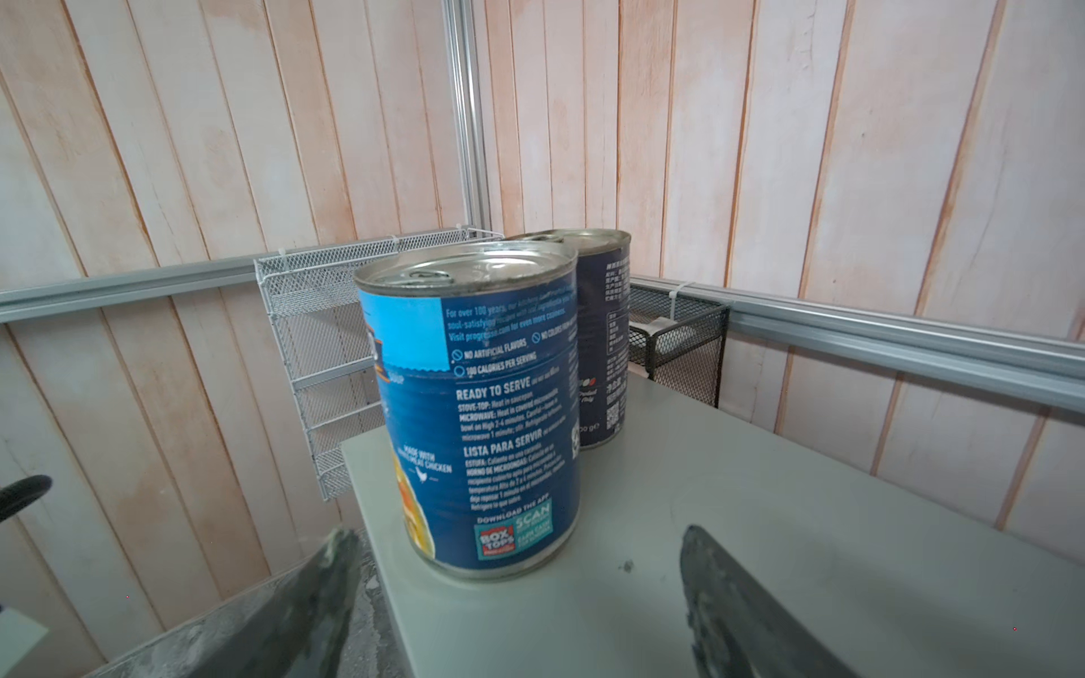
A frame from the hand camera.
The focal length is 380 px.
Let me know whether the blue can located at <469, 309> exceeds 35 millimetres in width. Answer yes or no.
Yes.
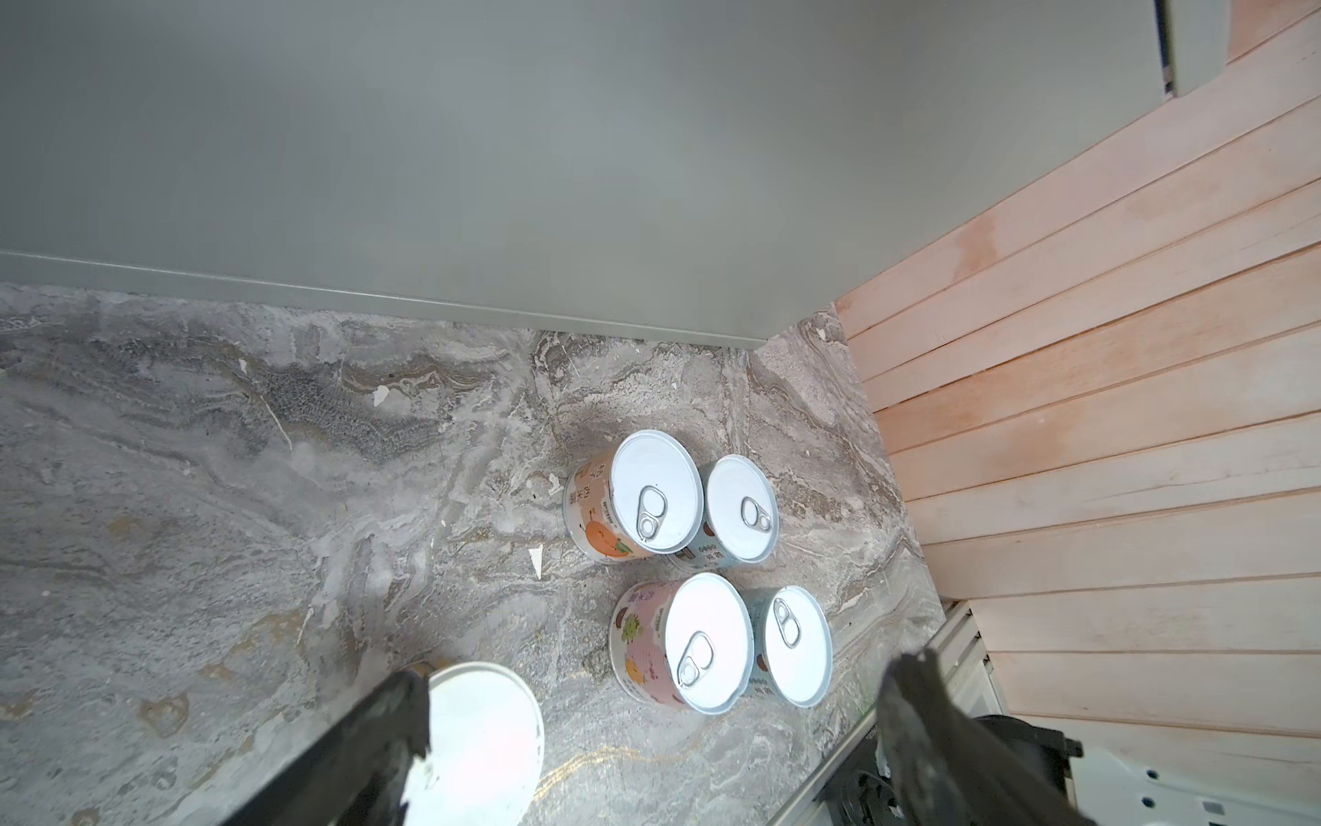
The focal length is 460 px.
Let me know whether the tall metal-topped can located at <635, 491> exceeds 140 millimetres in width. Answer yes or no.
No.
